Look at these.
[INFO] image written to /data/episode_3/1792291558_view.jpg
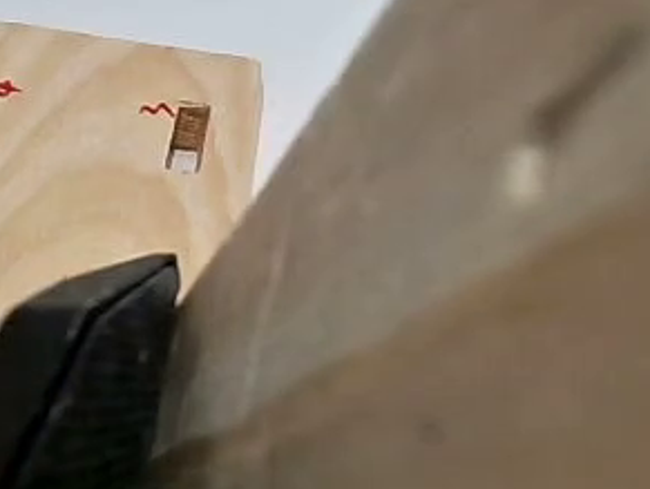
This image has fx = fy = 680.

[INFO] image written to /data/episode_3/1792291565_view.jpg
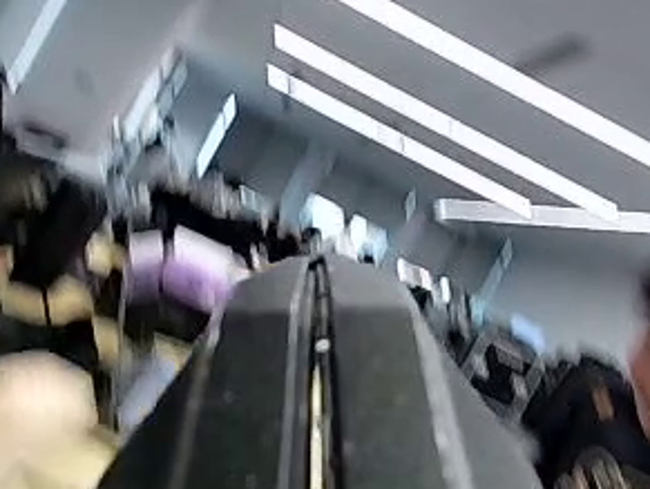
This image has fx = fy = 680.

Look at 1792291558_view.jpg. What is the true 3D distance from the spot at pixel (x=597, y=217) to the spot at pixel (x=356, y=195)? 26 mm
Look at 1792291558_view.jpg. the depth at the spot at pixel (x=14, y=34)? 245 mm
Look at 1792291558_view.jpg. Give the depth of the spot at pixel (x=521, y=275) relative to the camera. 51 mm
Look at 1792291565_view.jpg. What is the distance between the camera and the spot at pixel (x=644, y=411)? 915 mm
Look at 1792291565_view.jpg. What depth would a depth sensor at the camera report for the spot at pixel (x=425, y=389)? 66 mm
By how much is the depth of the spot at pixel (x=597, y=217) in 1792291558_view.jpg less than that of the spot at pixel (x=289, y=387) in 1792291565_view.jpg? 20 mm
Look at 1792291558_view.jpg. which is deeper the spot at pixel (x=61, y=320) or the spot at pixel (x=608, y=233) the spot at pixel (x=61, y=320)
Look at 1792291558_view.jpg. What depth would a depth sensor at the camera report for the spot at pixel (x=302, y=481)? 66 mm
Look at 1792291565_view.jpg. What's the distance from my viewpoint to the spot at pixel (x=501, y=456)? 64 mm
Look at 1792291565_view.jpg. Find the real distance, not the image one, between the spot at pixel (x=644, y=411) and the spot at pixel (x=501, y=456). 967 mm
